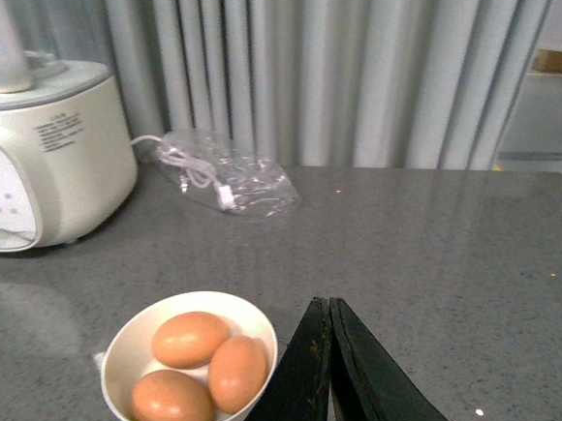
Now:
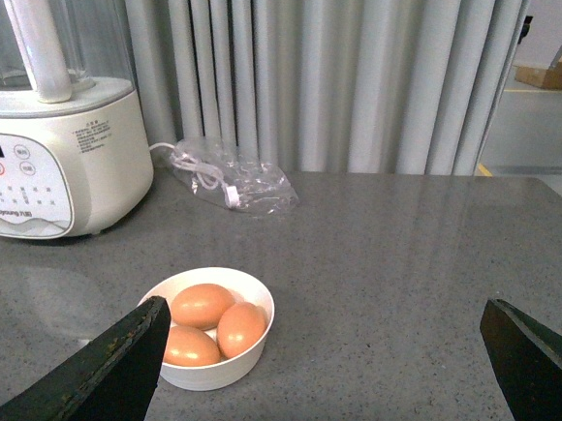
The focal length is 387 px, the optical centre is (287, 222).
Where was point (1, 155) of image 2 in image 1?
out of view
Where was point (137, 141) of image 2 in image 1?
[115, 136]
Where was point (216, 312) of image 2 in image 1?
[207, 347]
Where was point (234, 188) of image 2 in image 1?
[227, 188]
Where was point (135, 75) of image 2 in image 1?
[114, 60]
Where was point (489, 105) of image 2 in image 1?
[511, 93]
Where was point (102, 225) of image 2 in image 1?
[75, 233]
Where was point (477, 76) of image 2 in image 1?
[498, 60]
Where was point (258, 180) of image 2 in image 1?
[254, 179]
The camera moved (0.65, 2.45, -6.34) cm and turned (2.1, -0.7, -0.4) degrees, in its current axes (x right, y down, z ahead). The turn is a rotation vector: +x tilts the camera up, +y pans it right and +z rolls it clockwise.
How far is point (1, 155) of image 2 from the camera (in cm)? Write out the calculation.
Match in image 1: out of view, so can't triangulate
Depth: about 41.4 cm
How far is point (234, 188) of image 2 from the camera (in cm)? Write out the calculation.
Match in image 1: (227, 188)
Lens distortion: small
Without the rotation = (227, 188) rotated by (-2.1, 0.7, 0.4) degrees = (232, 202)
Shift in y = 202 - 188 = 14 px
Pixels from centre = 202 - 222 = -20 px
Depth = (focal length * move down - pixels from centre * move ahead) / shift = (387 * 2.45 - (-20) * (-6.34)) / 14 = (948.15 - 126.8) / 14 = 821.35 / 14 = 58.7 cm
